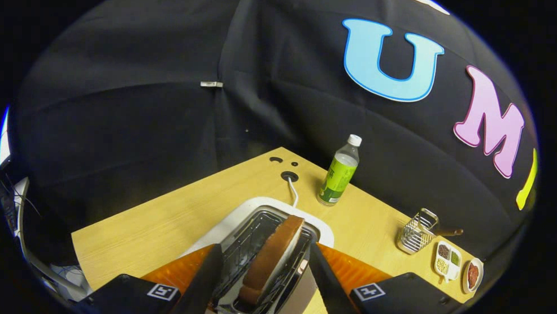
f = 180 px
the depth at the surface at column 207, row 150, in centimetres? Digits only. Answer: 79.0
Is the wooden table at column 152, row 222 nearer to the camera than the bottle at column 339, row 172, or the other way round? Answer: wooden table
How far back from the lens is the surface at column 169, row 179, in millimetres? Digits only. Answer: 684
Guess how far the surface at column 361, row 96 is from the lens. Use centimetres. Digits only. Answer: 52.3
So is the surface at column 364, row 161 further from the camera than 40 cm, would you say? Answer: yep
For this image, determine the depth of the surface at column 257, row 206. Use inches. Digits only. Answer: 8.2
